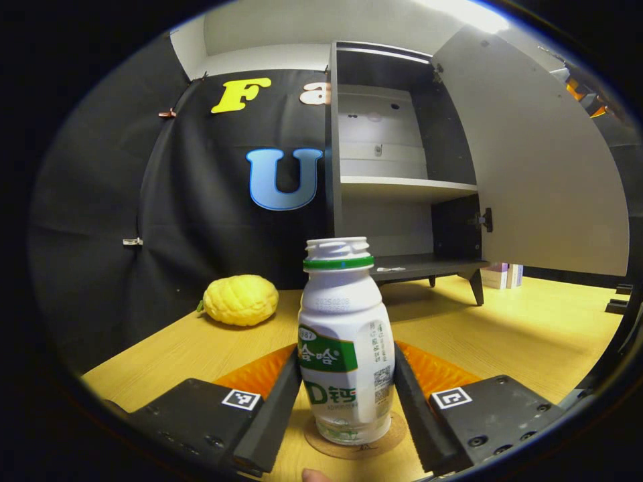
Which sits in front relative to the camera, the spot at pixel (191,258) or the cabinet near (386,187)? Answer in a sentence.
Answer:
In this photo, of the spot at pixel (191,258) and the cabinet near (386,187), the one closer to the camera is the cabinet near (386,187).
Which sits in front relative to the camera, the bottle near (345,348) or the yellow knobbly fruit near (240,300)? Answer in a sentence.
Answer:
In this photo, of the bottle near (345,348) and the yellow knobbly fruit near (240,300), the one closer to the camera is the bottle.
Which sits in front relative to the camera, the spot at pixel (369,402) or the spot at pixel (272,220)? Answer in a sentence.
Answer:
In this photo, of the spot at pixel (369,402) and the spot at pixel (272,220), the one closer to the camera is the spot at pixel (369,402).
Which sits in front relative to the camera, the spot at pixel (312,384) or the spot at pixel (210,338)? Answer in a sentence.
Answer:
In this photo, of the spot at pixel (312,384) and the spot at pixel (210,338), the one closer to the camera is the spot at pixel (312,384).
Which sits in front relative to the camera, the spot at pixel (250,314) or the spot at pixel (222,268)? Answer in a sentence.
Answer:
In this photo, of the spot at pixel (250,314) and the spot at pixel (222,268), the one closer to the camera is the spot at pixel (250,314).
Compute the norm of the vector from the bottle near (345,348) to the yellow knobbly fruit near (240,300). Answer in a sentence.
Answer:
The estimated distance from the yellow knobbly fruit near (240,300) to the bottle near (345,348) is 38.9 centimeters.
